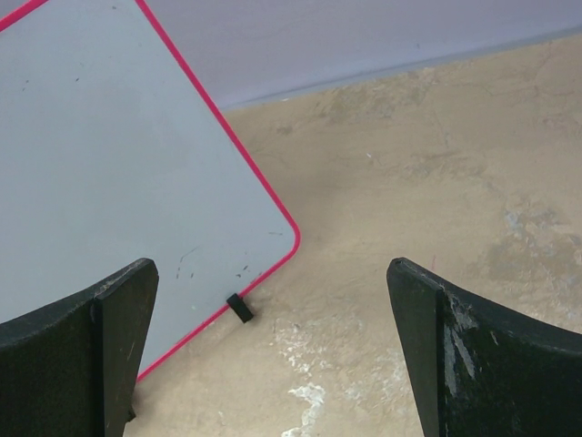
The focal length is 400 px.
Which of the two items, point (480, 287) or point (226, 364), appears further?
point (226, 364)

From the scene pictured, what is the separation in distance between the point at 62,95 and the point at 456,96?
43.2 centimetres

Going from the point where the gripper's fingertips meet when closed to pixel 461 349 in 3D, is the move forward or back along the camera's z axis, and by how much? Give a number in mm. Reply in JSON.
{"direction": "back", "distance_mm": 53}

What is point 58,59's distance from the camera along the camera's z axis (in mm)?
292

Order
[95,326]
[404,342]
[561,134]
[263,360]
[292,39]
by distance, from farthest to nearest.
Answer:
[292,39] > [561,134] > [263,360] > [404,342] > [95,326]

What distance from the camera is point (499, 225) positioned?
38.4 cm

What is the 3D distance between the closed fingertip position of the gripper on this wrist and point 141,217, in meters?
0.241

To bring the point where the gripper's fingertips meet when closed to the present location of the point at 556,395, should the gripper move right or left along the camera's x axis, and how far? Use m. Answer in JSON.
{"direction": "right", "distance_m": 0.050}

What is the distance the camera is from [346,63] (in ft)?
1.941

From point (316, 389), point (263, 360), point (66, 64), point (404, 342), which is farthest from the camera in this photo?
point (263, 360)

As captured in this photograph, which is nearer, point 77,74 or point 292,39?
point 77,74

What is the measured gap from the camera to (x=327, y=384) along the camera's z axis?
0.349 m

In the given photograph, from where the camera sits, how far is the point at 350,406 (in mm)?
334

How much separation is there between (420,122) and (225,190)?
26.6 centimetres

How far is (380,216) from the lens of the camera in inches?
16.98

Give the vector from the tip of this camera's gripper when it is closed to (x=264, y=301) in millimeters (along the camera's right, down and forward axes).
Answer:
(-21, 60, 269)

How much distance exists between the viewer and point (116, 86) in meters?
0.310

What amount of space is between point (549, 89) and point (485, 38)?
132mm

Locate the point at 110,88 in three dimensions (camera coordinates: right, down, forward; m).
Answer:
(-0.144, -0.103, 0.310)

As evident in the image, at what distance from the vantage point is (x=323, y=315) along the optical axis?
38.8 cm

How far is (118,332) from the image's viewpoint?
11.4cm

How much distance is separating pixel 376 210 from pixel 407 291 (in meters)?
0.312

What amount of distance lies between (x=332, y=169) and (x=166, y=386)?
0.307 metres

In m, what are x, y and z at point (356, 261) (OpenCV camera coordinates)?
(0.067, 0.045, 0.409)

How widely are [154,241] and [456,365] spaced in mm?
314

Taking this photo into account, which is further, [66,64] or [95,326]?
[66,64]

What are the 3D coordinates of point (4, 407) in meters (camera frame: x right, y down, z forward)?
(-0.049, 0.032, 0.065)
